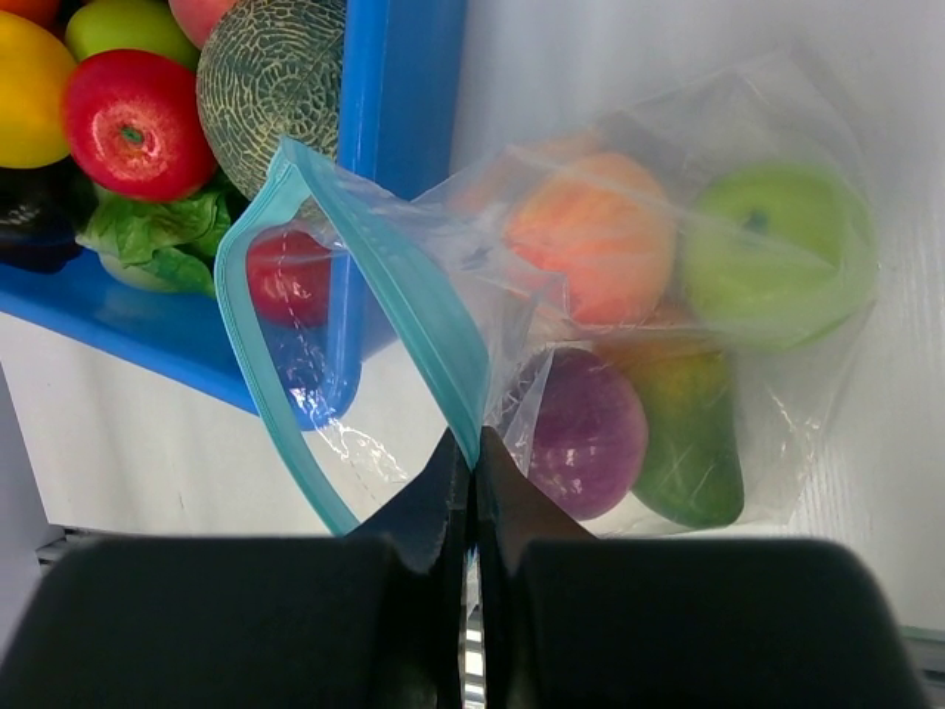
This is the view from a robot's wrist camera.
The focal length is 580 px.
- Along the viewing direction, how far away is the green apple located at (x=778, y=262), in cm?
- 24.7 cm.
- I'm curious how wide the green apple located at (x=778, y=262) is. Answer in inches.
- 3.6 in.
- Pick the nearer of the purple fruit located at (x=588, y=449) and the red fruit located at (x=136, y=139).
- The purple fruit.
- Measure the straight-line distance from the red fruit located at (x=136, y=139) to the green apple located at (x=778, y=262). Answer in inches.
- 12.6 in.
